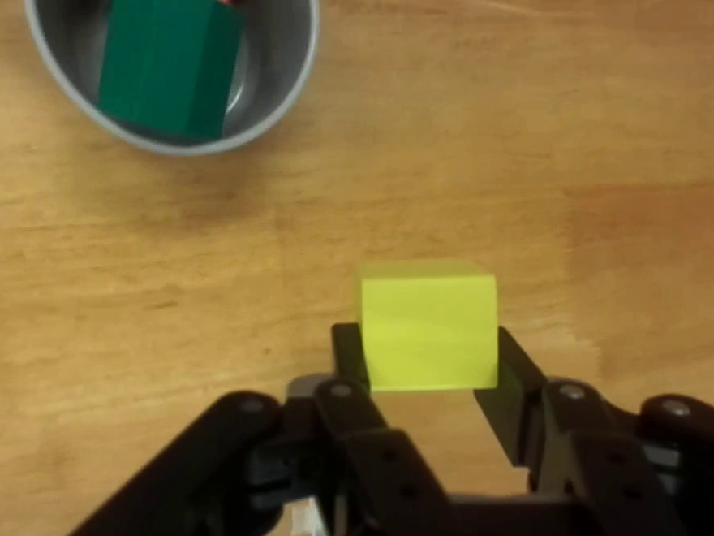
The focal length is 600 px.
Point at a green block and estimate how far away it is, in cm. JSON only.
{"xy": [173, 37], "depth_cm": 16.8}
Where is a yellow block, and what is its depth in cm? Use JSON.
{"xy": [428, 322], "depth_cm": 15.8}
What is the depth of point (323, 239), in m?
0.26
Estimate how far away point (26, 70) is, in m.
0.22
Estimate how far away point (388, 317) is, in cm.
15.8
